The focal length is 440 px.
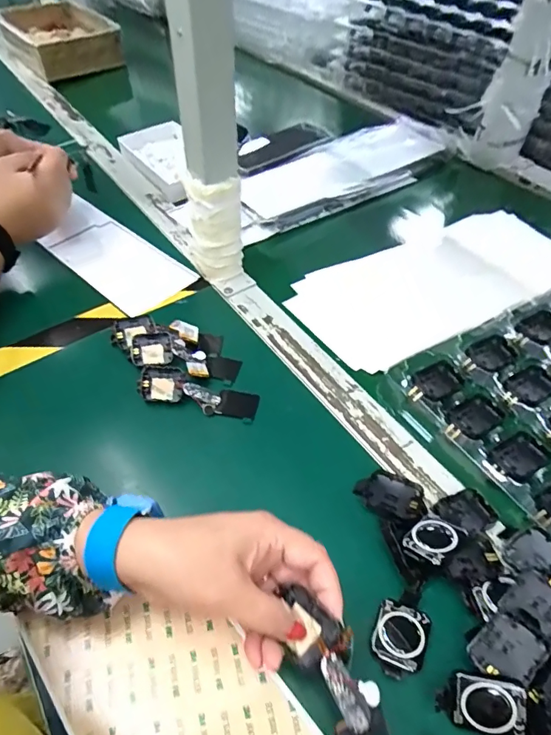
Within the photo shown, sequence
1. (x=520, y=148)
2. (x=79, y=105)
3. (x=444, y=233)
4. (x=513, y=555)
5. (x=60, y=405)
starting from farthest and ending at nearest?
(x=79, y=105) > (x=520, y=148) > (x=444, y=233) > (x=60, y=405) > (x=513, y=555)

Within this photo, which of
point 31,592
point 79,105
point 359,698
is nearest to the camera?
point 359,698

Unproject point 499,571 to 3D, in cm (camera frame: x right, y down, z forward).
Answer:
(15.0, 14.2, 29.6)

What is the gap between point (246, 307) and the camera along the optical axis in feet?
1.640

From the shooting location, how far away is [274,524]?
238mm

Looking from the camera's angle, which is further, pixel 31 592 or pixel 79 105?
pixel 79 105

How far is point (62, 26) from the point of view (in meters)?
1.141

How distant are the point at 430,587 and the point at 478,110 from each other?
62.8cm

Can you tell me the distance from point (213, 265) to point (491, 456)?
0.335m

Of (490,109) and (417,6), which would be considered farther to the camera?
(417,6)

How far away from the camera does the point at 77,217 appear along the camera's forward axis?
0.612 metres

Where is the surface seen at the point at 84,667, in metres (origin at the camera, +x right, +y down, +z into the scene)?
(-0.127, 0.200, 0.247)

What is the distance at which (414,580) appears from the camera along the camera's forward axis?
289 mm

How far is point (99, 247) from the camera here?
0.597 metres

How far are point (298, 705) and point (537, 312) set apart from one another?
1.396 feet

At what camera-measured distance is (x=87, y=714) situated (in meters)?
0.229

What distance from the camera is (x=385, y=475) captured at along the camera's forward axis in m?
0.348

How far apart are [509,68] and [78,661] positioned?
2.531 feet

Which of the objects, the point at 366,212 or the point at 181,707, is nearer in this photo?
the point at 181,707

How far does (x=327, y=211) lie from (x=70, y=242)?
13.17 inches

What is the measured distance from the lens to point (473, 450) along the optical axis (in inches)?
14.59

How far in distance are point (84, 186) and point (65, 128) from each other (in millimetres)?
352

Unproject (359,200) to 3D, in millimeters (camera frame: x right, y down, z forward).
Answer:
(103, -203, 660)
